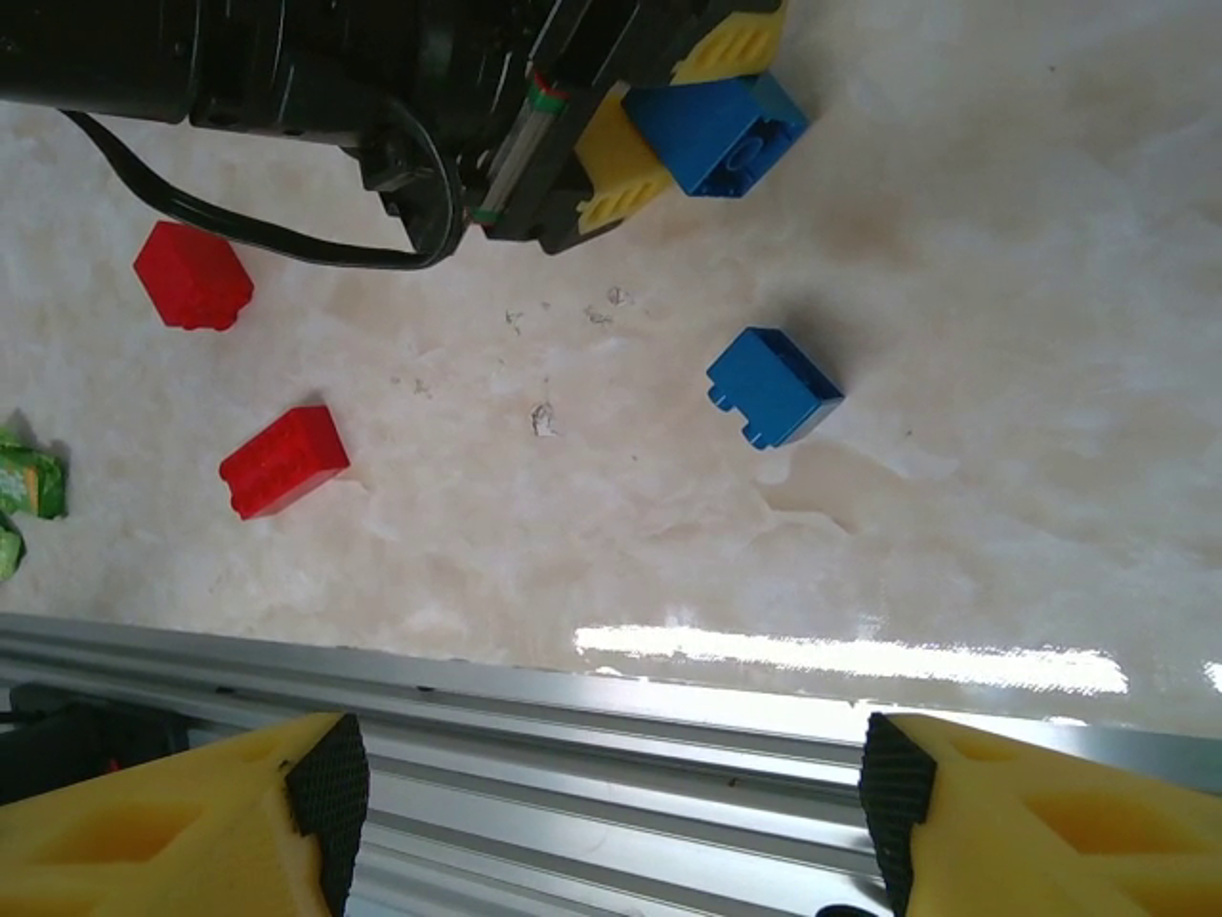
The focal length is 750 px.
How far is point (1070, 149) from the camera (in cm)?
20.1
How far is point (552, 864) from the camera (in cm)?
32.2
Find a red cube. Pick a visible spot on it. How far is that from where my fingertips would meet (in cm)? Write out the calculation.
Where the fingertips would meet: pixel (616, 750), depth ≈ 9.3 cm
Red cube: pixel (193, 276), depth ≈ 34.1 cm
Ahead = object depth - fingertip depth = 34.1 - 9.3 = 24.8 cm
Right of the fingertips ≈ -19.2 cm
Down from the fingertips ≈ -12.3 cm
Straight-line distance = √(ahead² + right² + down²) = √(24.8² + (-19.2)² + (-12.3)²) = 33.7 cm
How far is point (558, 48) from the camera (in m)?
0.151
